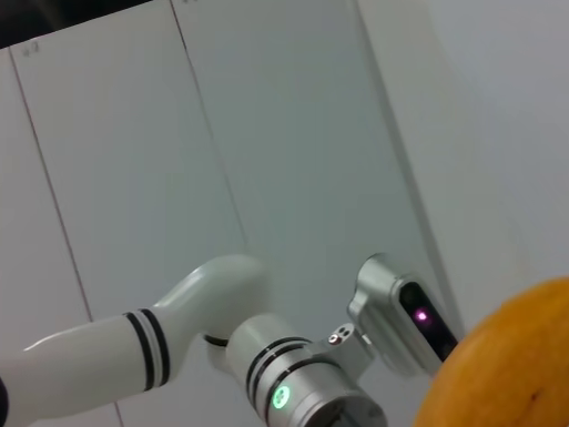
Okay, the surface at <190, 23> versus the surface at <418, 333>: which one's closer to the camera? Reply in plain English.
From the camera's viewpoint, the closer of the surface at <190, 23> and the surface at <418, 333> is the surface at <418, 333>.
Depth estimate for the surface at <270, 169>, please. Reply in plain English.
Seen from the camera, the surface at <270, 169> lies at a depth of 1.4 m.
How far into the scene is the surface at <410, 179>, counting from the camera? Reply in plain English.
From where the picture was taken, the surface at <410, 179> is about 1.4 m away.
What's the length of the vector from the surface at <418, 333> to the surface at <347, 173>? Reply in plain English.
Going straight from the surface at <418, 333> to the surface at <347, 173> covers 1.0 m.
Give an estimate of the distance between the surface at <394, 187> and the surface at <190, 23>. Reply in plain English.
In the real scene, the surface at <394, 187> and the surface at <190, 23> are separated by 0.6 m, point to point.
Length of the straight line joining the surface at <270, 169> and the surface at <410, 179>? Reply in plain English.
Taking depth into account, the surface at <270, 169> and the surface at <410, 179> are 0.3 m apart.
